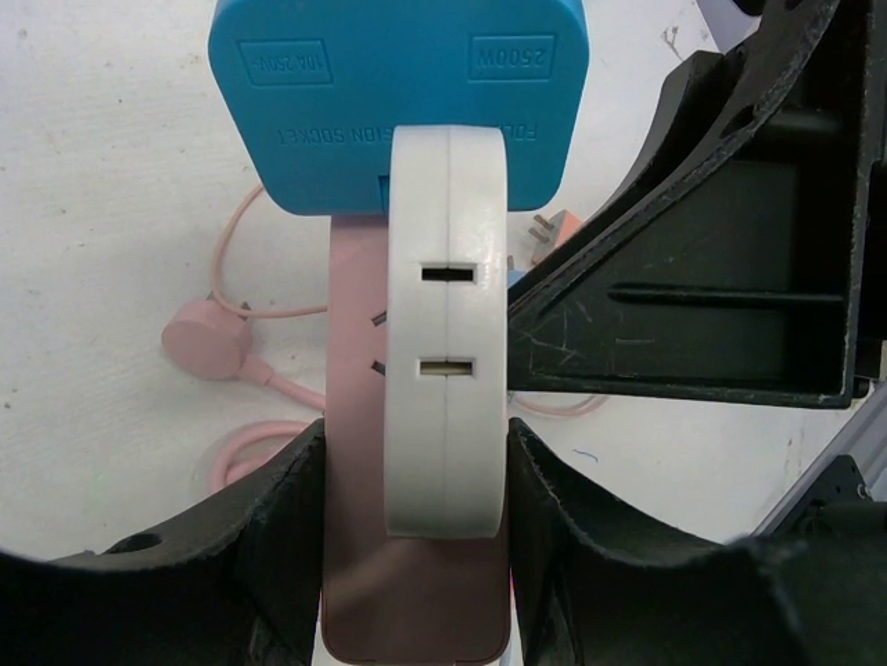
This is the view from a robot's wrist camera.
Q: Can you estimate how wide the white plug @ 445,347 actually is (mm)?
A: ~21 mm
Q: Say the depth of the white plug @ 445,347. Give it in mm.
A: ~97 mm
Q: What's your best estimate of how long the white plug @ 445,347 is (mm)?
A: ~77 mm
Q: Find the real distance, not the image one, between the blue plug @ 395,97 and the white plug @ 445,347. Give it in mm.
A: ~47 mm
